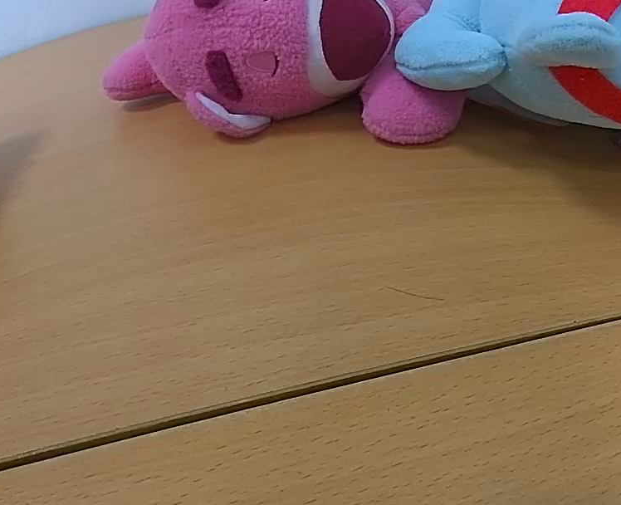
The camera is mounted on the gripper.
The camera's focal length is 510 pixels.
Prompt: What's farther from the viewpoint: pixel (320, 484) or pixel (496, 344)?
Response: pixel (496, 344)

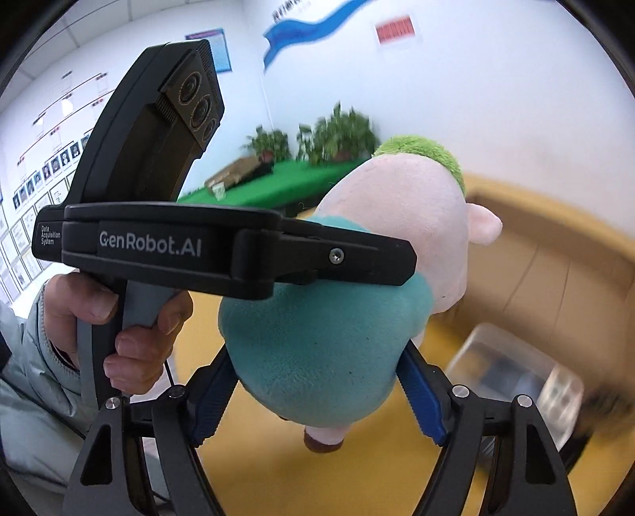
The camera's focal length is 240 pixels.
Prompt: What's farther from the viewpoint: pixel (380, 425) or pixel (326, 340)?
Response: pixel (380, 425)

